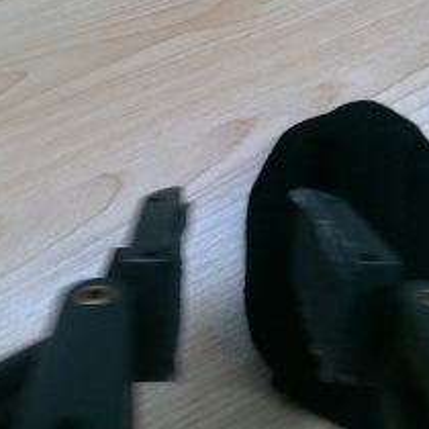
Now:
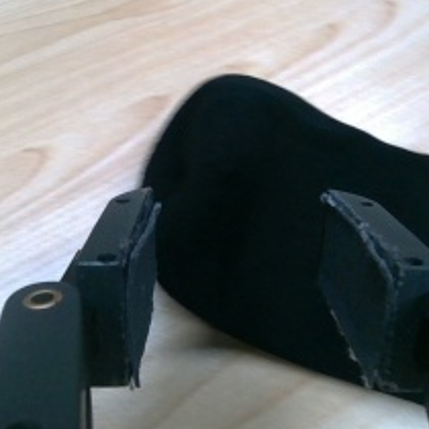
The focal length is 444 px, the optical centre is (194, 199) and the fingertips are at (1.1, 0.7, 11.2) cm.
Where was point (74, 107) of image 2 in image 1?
[152, 129]
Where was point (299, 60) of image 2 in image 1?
[401, 80]
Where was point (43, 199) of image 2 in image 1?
[119, 231]
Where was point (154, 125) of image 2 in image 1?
[239, 152]
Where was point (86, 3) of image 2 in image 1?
[165, 11]
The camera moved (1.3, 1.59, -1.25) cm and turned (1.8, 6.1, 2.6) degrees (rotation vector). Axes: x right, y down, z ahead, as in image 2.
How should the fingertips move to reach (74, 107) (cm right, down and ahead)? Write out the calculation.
Same point in image 1: (152, 129)
Lens distortion: small
Corrected for the turn = (152, 129) rotated by (-1.8, -6.1, -2.6) degrees = (101, 145)
Disparity in y = 145 - 107 = 38 px
Pixels from centre = 145 - 199 = -54 px
Depth = (focal length · move down - pixels from centre · move ahead) / disparity = (444 · 1.59 - (-54) · (-1.25)) / 38 = (705.96 - 67.5) / 38 = 638.46 / 38 = 16.8 cm
Right of the camera = (x - centre x) · depth / focal length = (74 - 194) · 16.8 / 444 = -4.5 cm
Down from the camera = (y - centre y) · depth / focal length = (107 - 199) · 16.8 / 444 = -3.5 cm
Offset = (right, down, depth) - fingertips = (-4.5, -3.5, 16.8) - (1.1, 0.7, 11.2) = (-5.6, -4.2, 5.6) cm
Between the fingers? no
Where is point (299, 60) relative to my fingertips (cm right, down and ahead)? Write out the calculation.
Same point in image 1: (401, 80)
Lens distortion: small
Corrected for the turn = (401, 80) rotated by (-1.8, -6.1, -2.6) degrees = (340, 92)
Disparity in x = 340 - 299 = 41 px
Pixels from centre = 340 - 194 = 146 px
Depth = (focal length · move right - pixels from centre · move ahead) / disparity = (444 · 1.3 - 146 · (-1.25)) / 41 = (577.2 - (-182.5)) / 41 = 759.7 / 41 = 18.5 cm
Right of the camera = (x - centre x) · depth / focal length = (299 - 194) · 18.5 / 444 = 4.4 cm
Down from the camera = (y - centre y) · depth / focal length = (60 - 199) · 18.5 / 444 = -5.8 cm
Offset = (right, down, depth) - fingertips = (4.4, -5.8, 18.5) - (1.1, 0.7, 11.2) = (3.3, -6.5, 7.3) cm
Between the fingers? no
